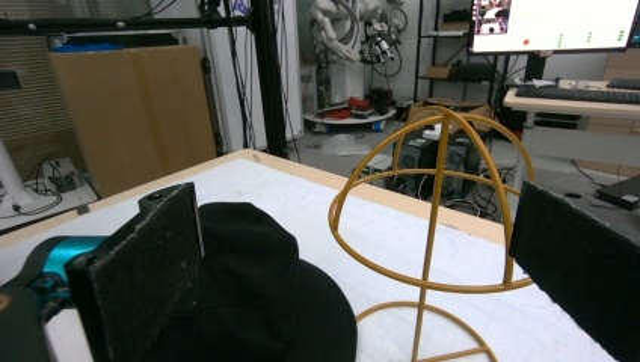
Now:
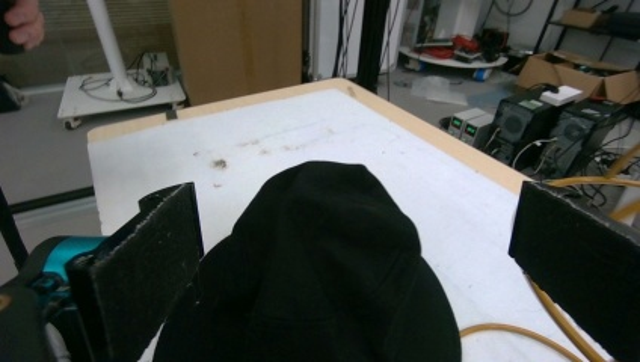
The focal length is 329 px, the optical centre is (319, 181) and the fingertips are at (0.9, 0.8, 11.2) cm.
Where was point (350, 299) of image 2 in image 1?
[246, 294]
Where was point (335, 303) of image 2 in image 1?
[235, 300]
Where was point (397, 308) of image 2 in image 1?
[283, 294]
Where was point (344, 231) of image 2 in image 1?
[234, 247]
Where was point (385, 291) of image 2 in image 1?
[272, 284]
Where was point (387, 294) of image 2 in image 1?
[273, 286]
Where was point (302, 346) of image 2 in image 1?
[211, 334]
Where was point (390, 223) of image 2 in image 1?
[270, 237]
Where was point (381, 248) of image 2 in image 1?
[266, 255]
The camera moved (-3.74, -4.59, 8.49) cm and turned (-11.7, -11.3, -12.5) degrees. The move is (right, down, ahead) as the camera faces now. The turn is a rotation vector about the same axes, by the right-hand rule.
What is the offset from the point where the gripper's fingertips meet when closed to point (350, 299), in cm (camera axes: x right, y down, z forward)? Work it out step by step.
In image 1: (246, 294)
Lens distortion: small
Without the rotation = (246, 294) rotated by (11.7, 11.3, 12.5) degrees = (299, 211)
Parallax in y = 211 - 299 = -88 px
Pixels from centre = 211 - 181 = 30 px
Depth = (focal length * move down - pixels from centre * move ahead) / parallax = (329 * (-4.59) - 30 * 8.49) / (-88) = (-1510.11 - 254.7) / (-88) = -1764.81 / (-88) = 20.1 cm
Right of the camera = (x - centre x) * depth / focal length = (350 - 319) * 20.1 / 329 = 1.9 cm
Down from the camera = (y - centre y) * depth / focal length = (299 - 181) * 20.1 / 329 = 7.2 cm
Offset = (right, down, depth) - fingertips = (1.9, 7.2, 20.1) - (0.9, 0.8, 11.2) = (1.0, 6.4, 8.9) cm
Between the fingers? no
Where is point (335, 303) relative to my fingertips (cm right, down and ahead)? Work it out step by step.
In image 1: (235, 300)
Lens distortion: small
Without the rotation = (235, 300) rotated by (11.7, 11.3, 12.5) degrees = (289, 214)
Parallax in y = 214 - 303 = -89 px
Pixels from centre = 214 - 181 = 33 px
Depth = (focal length * move down - pixels from centre * move ahead) / parallax = (329 * (-4.59) - 33 * 8.49) / (-89) = (-1510.11 - 280.17) / (-89) = -1790.28 / (-89) = 20.1 cm
Right of the camera = (x - centre x) * depth / focal length = (335 - 319) * 20.1 / 329 = 1.0 cm
Down from the camera = (y - centre y) * depth / focal length = (303 - 181) * 20.1 / 329 = 7.5 cm
Offset = (right, down, depth) - fingertips = (1.0, 7.5, 20.1) - (0.9, 0.8, 11.2) = (0.1, 6.7, 8.9) cm
Between the fingers? no
